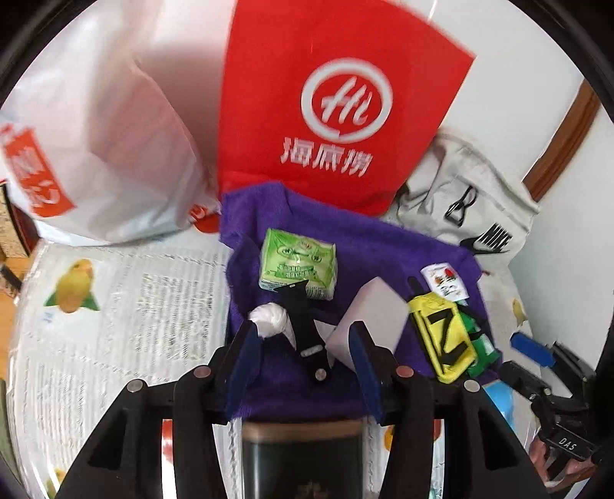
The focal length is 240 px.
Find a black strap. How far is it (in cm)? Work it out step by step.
Pixel: (305, 333)
Endpoints: (290, 284), (320, 383)
Size in the image = √((320 − 290)² + (383 − 284)²) = 103 px
Actual size ≈ 9.0 cm
Distance = focal length × actual size / size in the image = 240 × 9.0 / 103 = 21.0 cm
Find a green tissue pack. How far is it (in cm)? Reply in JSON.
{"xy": [297, 268], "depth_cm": 21.0}
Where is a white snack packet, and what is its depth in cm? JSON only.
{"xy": [445, 281], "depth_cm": 28.7}
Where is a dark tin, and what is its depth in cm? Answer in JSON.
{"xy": [302, 456], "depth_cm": 10.7}
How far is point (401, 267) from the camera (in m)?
0.29
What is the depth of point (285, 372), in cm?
18.5
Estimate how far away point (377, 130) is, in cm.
19.9
